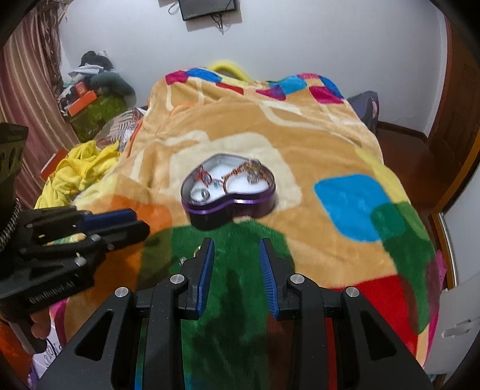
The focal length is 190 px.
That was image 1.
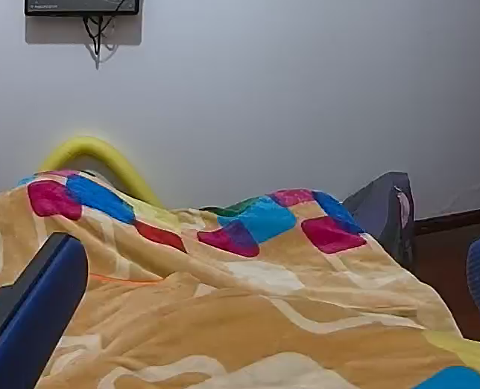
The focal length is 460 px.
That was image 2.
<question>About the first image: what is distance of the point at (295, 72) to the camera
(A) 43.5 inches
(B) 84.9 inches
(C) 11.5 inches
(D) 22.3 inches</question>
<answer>A</answer>
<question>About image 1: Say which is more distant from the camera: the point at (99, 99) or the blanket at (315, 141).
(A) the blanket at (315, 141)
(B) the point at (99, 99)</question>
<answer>B</answer>
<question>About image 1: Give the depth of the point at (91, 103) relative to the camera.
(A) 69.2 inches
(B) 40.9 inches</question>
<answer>B</answer>
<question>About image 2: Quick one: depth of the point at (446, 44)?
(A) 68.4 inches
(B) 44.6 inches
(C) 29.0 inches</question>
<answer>A</answer>
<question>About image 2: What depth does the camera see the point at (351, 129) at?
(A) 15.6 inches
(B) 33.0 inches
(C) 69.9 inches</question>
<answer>C</answer>
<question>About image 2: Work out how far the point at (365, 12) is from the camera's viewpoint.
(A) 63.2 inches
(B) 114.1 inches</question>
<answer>A</answer>
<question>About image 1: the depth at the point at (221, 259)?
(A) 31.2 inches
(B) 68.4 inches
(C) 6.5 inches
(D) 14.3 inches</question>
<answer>C</answer>
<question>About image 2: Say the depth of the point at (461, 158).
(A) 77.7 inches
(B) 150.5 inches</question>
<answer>A</answer>
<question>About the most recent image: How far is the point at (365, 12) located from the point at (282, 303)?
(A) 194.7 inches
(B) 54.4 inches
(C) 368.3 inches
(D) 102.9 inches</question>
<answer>B</answer>
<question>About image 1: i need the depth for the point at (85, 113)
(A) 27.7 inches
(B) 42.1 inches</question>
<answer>B</answer>
